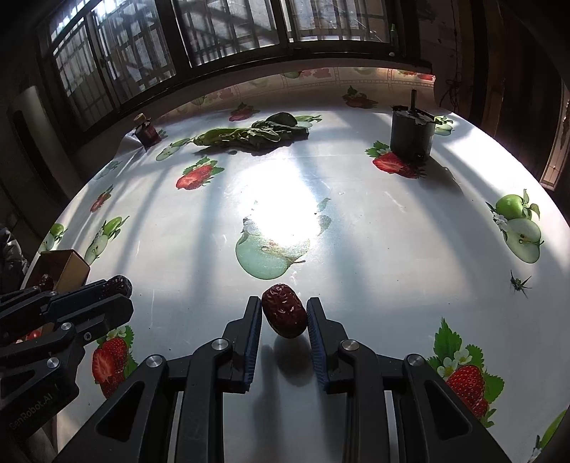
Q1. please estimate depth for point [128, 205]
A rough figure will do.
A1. About 28 cm from the camera.

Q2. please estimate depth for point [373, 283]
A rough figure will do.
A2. About 14 cm from the camera.

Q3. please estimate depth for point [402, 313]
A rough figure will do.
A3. About 12 cm from the camera.

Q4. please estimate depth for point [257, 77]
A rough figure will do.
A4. About 87 cm from the camera.

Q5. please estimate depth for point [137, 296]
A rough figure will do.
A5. About 17 cm from the camera.

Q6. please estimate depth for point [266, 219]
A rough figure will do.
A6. About 20 cm from the camera.

